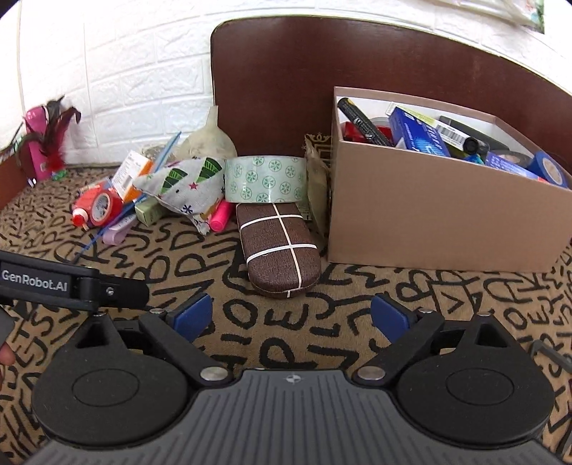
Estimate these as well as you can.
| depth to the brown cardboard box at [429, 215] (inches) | 8.0 |
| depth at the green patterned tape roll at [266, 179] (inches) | 10.1 |
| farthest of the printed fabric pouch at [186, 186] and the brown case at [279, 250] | printed fabric pouch |
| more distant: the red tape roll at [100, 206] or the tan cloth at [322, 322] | red tape roll |
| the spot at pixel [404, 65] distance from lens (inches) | 13.7 |
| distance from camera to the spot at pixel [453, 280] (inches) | 9.0 |
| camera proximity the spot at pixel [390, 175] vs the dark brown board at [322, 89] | spot at pixel [390, 175] |
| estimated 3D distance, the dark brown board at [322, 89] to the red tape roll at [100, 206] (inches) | 14.7 |
